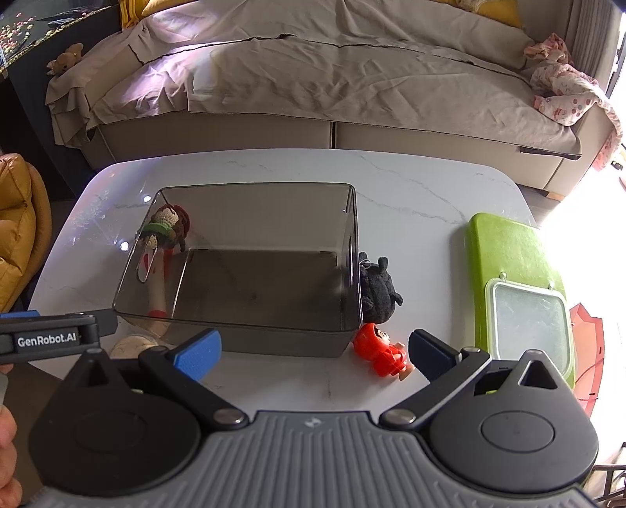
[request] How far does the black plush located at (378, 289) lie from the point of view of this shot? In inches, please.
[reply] 15.4 inches.
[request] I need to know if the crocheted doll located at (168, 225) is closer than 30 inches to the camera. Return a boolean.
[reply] True
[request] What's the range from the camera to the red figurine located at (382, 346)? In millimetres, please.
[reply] 371 millimetres.
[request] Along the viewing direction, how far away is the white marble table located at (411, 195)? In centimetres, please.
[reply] 57.9 centimetres.
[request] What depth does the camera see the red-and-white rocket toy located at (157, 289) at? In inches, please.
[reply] 17.1 inches.
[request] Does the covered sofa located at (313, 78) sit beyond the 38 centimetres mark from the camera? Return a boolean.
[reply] True
